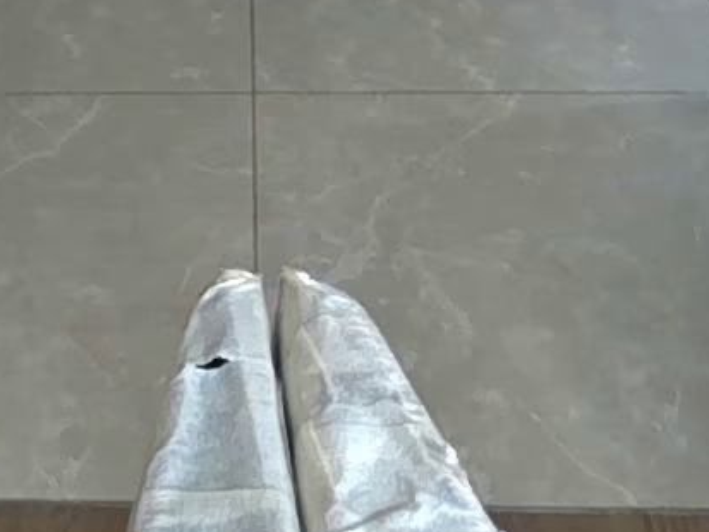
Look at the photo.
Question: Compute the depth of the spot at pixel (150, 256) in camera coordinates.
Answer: about 114 cm

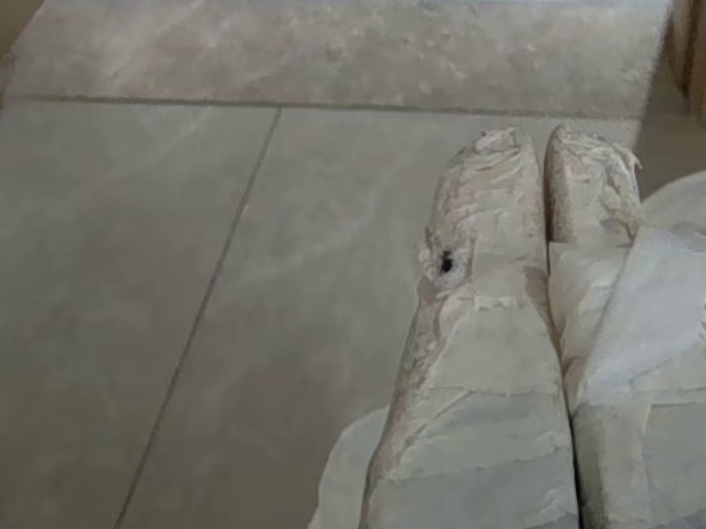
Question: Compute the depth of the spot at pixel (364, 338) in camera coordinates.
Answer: about 92 cm

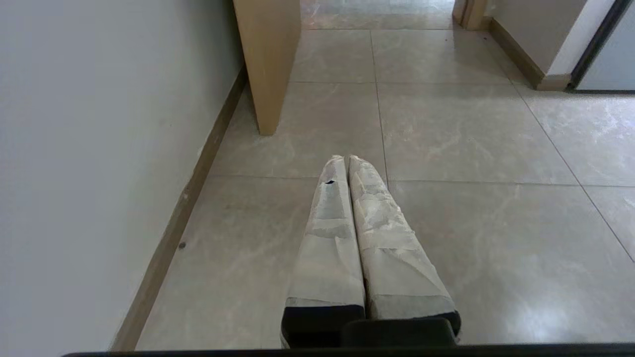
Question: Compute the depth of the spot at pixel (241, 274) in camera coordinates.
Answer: about 83 cm

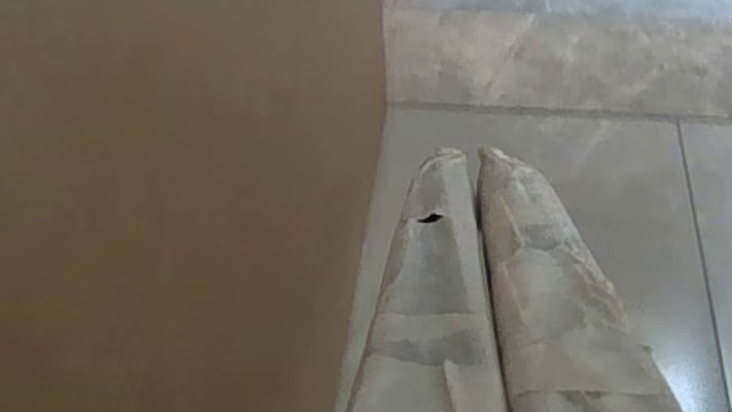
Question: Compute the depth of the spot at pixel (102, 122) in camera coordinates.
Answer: about 29 cm

